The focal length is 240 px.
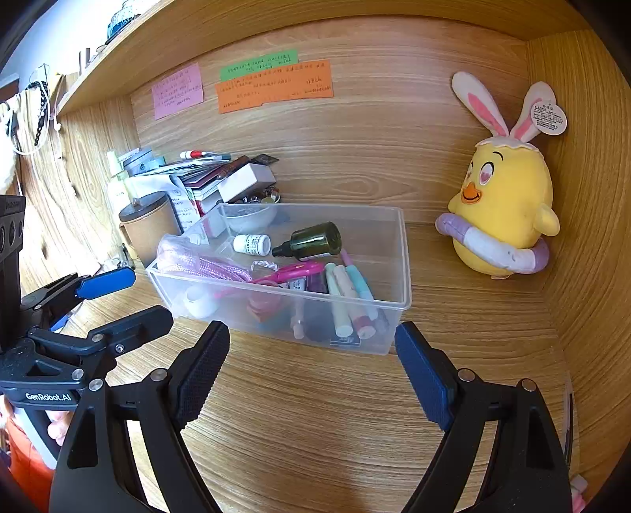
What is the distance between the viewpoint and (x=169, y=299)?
0.248 m

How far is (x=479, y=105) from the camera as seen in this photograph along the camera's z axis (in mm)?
217

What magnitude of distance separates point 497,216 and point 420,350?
0.211 meters

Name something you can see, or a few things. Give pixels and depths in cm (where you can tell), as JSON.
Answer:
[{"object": "clear plastic box", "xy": [403, 256]}, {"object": "yellow plush chick", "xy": [505, 213], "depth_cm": 19.2}, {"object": "dark green spray bottle", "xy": [316, 238], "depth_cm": 29.4}]

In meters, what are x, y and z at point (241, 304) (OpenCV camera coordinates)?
(-0.062, 0.037, 0.209)

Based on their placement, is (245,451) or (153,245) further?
(153,245)

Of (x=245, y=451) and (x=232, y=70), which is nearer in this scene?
(x=245, y=451)

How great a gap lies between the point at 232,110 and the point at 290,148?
133 mm

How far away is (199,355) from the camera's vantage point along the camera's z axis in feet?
0.256

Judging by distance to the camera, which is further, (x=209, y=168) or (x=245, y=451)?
(x=209, y=168)

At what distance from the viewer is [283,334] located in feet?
0.733

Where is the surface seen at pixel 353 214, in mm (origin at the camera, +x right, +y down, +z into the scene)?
(53, -59, 296)

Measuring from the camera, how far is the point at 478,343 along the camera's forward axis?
19.4 centimetres

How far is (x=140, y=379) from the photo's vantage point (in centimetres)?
19.5

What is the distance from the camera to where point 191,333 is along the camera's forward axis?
0.819ft

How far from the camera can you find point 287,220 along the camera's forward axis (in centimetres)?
32.8

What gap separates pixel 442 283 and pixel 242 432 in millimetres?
269

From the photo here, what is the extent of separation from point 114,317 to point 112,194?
0.223m
